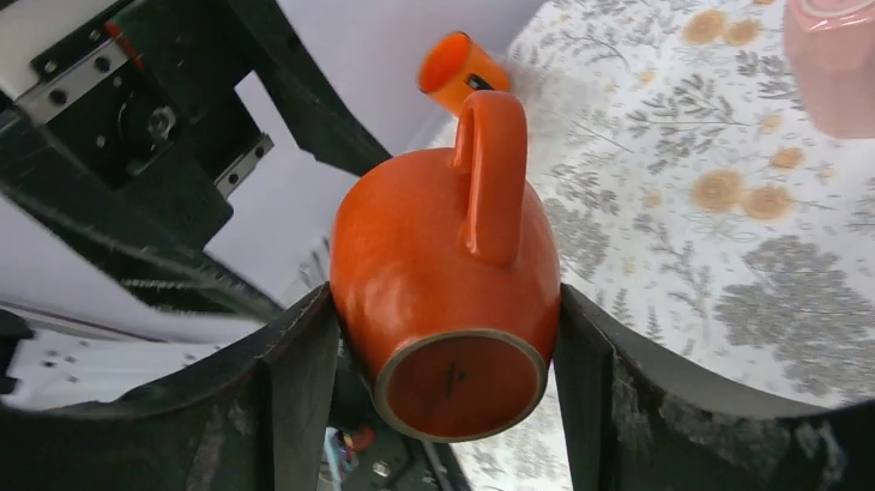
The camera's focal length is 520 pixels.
Question: If the photo is cropped starting at the lower edge, would the looped handle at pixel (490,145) be removed before the orange mug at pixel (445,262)?
Answer: no

Question: Plotting raw top-origin pixel (x, y) centers on a standard y-up chart, which point sits nearer the chart's bottom, the looped handle or the orange mug?
Answer: the looped handle

